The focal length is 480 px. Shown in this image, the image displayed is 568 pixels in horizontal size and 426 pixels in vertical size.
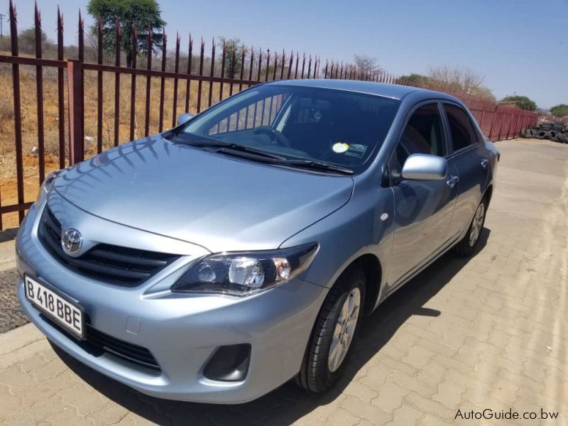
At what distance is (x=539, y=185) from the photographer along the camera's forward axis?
36.9 ft

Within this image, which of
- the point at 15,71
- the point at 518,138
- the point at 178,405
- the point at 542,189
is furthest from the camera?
the point at 518,138

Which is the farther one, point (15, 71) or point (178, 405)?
point (15, 71)

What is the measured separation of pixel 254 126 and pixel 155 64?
18.0 meters

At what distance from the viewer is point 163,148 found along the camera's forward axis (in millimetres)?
3025

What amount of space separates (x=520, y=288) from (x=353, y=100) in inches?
106

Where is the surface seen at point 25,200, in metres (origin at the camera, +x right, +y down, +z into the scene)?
(-3.43, -0.17, 6.34)

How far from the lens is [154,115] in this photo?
14.6 meters

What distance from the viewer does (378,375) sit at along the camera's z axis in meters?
2.90

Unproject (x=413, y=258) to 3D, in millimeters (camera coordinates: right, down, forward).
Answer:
(891, 310, 3277)

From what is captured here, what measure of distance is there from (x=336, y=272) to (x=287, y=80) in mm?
2188

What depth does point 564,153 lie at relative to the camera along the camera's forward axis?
75.4ft

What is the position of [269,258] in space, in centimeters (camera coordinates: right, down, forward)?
(-6, 19, 201)

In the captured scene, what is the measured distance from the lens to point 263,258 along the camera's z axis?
200 centimetres

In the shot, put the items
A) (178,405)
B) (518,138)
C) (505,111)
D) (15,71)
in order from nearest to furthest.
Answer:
(178,405) → (15,71) → (505,111) → (518,138)

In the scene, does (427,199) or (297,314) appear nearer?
(297,314)

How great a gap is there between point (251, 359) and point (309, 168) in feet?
3.91

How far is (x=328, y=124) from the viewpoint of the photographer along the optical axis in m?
3.16

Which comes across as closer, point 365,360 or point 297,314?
point 297,314

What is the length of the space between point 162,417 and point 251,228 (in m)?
1.06

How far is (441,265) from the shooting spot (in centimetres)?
488

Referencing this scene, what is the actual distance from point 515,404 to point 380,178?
61.5 inches

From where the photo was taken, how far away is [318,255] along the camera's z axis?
215cm
